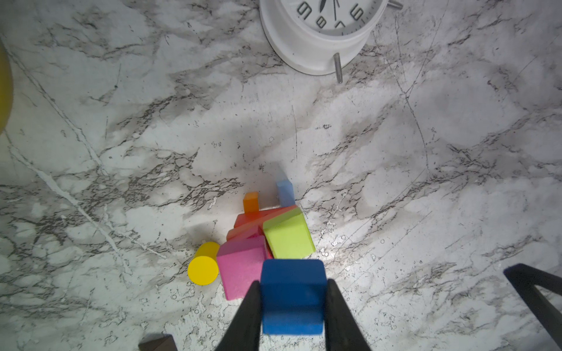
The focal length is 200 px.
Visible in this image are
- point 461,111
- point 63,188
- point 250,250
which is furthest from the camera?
point 461,111

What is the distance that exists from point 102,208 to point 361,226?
0.942ft

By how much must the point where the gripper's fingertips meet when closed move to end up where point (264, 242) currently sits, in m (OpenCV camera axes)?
(-0.015, -0.013, 0.031)

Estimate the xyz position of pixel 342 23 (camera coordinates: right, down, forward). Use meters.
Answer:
(0.046, -0.125, 0.168)

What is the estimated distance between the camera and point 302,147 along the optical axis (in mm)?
221

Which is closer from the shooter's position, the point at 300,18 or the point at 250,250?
the point at 250,250

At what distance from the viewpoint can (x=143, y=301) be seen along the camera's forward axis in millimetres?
222

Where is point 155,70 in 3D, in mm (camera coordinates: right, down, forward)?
(-131, -100, 191)

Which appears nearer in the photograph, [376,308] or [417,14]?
[417,14]

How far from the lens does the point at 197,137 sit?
205 mm

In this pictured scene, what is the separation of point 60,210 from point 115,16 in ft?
0.604

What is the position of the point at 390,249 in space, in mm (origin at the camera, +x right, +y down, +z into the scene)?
(131, 84, 255)

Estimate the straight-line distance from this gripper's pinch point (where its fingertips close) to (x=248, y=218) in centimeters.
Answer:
9.0

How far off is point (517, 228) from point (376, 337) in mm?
247

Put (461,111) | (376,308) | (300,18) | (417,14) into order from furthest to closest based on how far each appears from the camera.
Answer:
1. (376,308)
2. (461,111)
3. (417,14)
4. (300,18)

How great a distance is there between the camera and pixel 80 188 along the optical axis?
0.197 metres

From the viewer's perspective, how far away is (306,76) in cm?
21.1

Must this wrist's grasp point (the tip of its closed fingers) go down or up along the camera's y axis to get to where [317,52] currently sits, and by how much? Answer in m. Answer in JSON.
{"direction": "up", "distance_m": 0.157}

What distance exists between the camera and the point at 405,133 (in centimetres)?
23.5

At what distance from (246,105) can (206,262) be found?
0.508 ft

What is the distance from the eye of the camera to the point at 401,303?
10.63 inches

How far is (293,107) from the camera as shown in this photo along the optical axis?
21.4 cm

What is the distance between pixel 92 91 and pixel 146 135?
0.058 metres

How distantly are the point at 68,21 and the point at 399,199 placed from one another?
14.86 inches

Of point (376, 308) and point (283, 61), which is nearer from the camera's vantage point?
point (283, 61)

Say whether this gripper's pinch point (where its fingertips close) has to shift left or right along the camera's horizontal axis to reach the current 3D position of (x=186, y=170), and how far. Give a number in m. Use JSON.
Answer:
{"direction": "left", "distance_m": 0.108}

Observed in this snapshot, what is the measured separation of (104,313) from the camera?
0.716 ft
